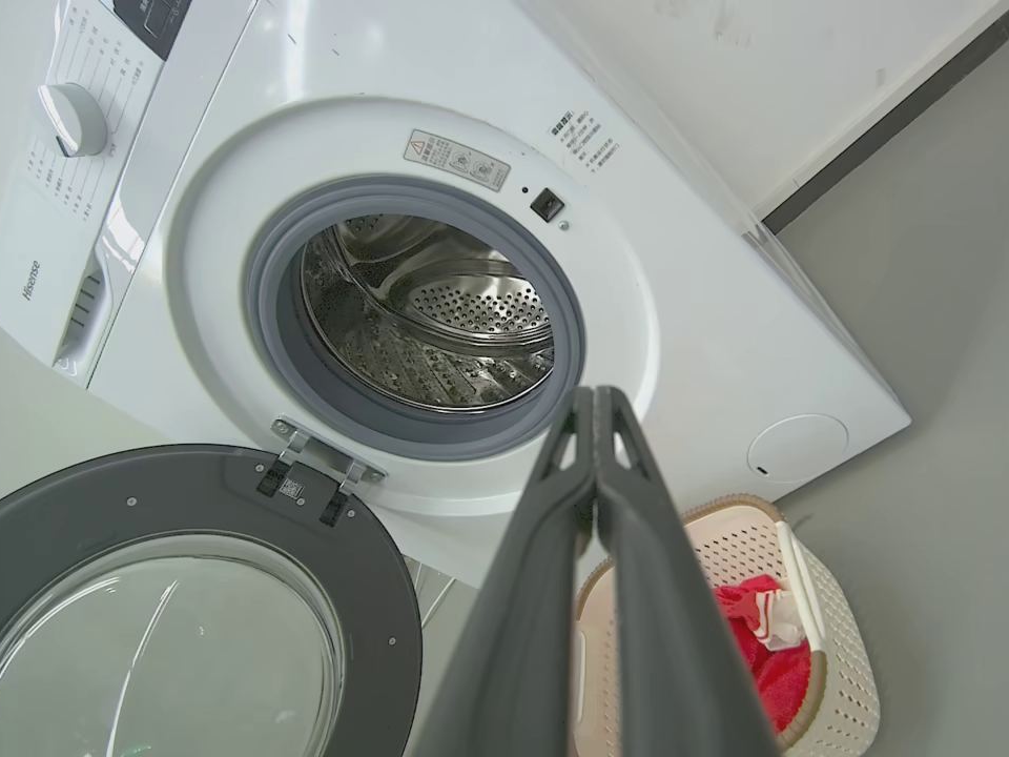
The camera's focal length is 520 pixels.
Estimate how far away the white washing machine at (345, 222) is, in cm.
49.3
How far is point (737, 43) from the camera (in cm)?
85.9
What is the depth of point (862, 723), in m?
0.43
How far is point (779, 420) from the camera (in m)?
0.57
